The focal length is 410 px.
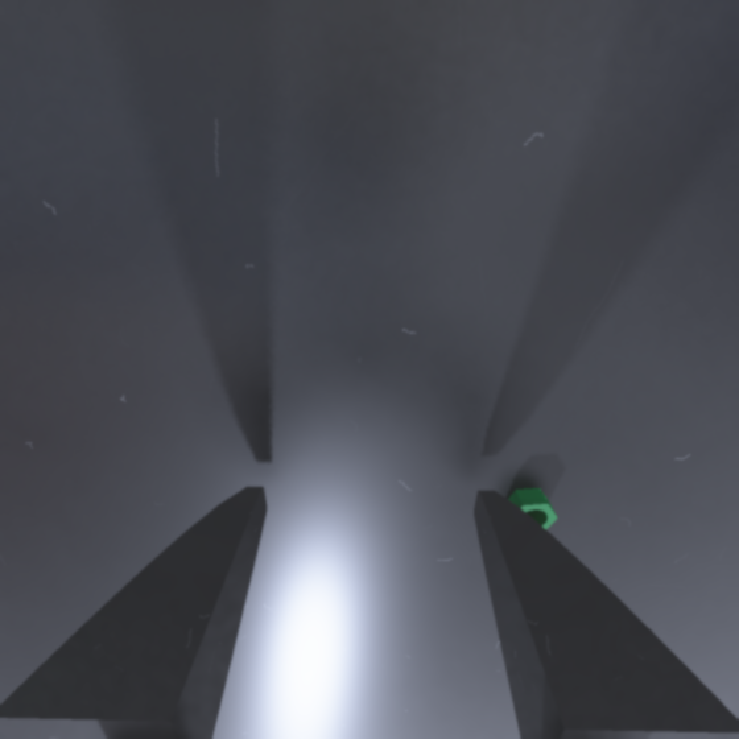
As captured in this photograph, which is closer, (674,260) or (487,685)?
(674,260)

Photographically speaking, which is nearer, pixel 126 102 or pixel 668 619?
pixel 126 102

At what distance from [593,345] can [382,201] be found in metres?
0.065

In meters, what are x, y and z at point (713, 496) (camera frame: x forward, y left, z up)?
(0.132, -0.111, -0.041)

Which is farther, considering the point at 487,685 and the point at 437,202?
the point at 487,685

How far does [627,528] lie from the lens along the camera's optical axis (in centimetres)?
13.9

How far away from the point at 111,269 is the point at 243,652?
6.48 inches

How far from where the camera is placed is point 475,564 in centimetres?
14.8

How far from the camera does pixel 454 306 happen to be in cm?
10.0

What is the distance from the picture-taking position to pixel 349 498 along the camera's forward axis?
0.430ft

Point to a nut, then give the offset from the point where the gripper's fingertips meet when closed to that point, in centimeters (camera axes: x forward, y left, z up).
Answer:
(535, 502), offset (0.2, -5.0, -0.2)

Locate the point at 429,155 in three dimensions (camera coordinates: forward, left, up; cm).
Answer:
(8.4, -1.2, 4.4)

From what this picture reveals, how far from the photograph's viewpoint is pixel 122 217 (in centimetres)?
8.9

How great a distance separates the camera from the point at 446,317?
0.101m

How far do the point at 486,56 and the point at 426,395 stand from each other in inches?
2.95

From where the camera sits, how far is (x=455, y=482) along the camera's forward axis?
128mm

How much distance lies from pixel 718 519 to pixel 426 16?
16.8 cm

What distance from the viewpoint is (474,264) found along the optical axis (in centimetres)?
9.5
